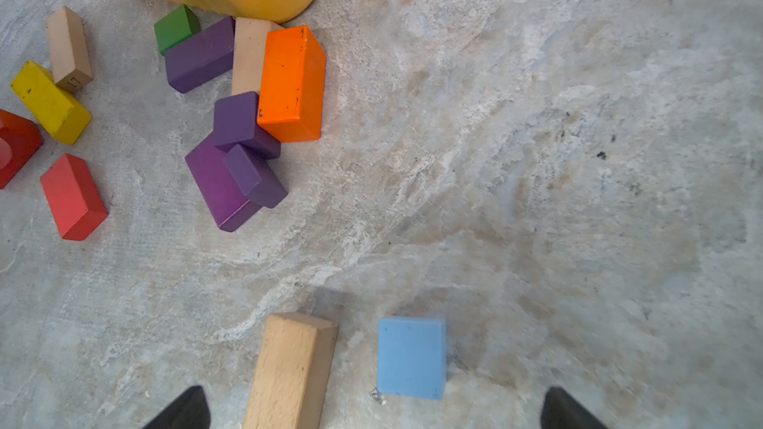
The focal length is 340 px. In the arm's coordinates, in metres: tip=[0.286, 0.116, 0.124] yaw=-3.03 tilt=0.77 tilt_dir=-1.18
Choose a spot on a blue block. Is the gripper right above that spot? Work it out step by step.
Blue block: at (411, 359)
Going straight down, the gripper lands at: (427, 363)
Gap right in the picture ≈ -0.008 m
Gap up in the picture ≈ 0.002 m
Picture right, in the arm's axes = (cos(yaw), sin(yaw)) = (cos(-3.03), sin(-3.03)) = (-0.994, -0.111)
Picture up, in the arm's axes = (-sin(yaw), cos(yaw)) = (0.111, -0.994)
Move = gap right × picture right + gap up × picture up = -0.008 × (-0.994, -0.111) + 0.002 × (0.111, -0.994) = (0.008, -0.001) m
Target = tip + move = (0.286, 0.116) + (0.008, -0.001) = (0.294, 0.115) m
Distance to move = √(0.008² + (-0.001)²) = 0.008 m
Lined up (within 0.02 m)? 0.008 < 0.02, so yes
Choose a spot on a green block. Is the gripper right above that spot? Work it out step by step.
Green block: at (177, 28)
Going straight down, the gripper lands at: (427, 363)
Gap right in the picture ≈ -0.203 m
Gap up in the picture ≈ 0.237 m
Picture right, in the arm's axes = (cos(yaw), sin(yaw)) = (cos(-3.03), sin(-3.03)) = (-0.994, -0.111)
Picture up, in the arm's axes = (-sin(yaw), cos(yaw)) = (0.111, -0.994)
Move = gap right × picture right + gap up × picture up = -0.203 × (-0.994, -0.111) + 0.237 × (0.111, -0.994) = (0.228, -0.213) m
Target = tip + move = (0.286, 0.116) + (0.228, -0.213) = (0.514, -0.097) m
Distance to move = √(0.228² + (-0.213)²) = 0.312 m
Lined up (within 0.02 m)? 0.312 ≥ 0.02, so no
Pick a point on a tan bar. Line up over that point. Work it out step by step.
Tan bar: at (290, 386)
Going straight down, the gripper lands at: (427, 363)
Gap right in the picture ≈ -0.076 m
Gap up in the picture ≈ -0.014 m
Picture right, in the arm's axes = (cos(yaw), sin(yaw)) = (cos(-3.03), sin(-3.03)) = (-0.994, -0.111)
Picture up, in the arm's axes = (-sin(yaw), cos(yaw)) = (0.111, -0.994)
Move = gap right × picture right + gap up × picture up = -0.076 × (-0.994, -0.111) + (-0.014) × (0.111, -0.994) = (0.074, 0.022) m
Target = tip + move = (0.286, 0.116) + (0.074, 0.022) = (0.360, 0.138) m
Distance to move = √(0.074² + 0.022²) = 0.077 m
Lined up before moving (within 0.02 m)? 0.077 ≥ 0.02, so no
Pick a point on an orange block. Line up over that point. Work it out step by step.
Orange block: at (291, 85)
Going straight down, the gripper lands at: (427, 363)
Gap right in the picture ≈ -0.082 m
Gap up in the picture ≈ 0.157 m
Picture right, in the arm's axes = (cos(yaw), sin(yaw)) = (cos(-3.03), sin(-3.03)) = (-0.994, -0.111)
Picture up, in the arm's axes = (-sin(yaw), cos(yaw)) = (0.111, -0.994)
Move = gap right × picture right + gap up × picture up = -0.082 × (-0.994, -0.111) + 0.157 × (0.111, -0.994) = (0.099, -0.147) m
Target = tip + move = (0.286, 0.116) + (0.099, -0.147) = (0.385, -0.031) m
Distance to move = √(0.099² + (-0.147)²) = 0.177 m
Lined up before moving (within 0.02 m)? 0.177 ≥ 0.02, so no
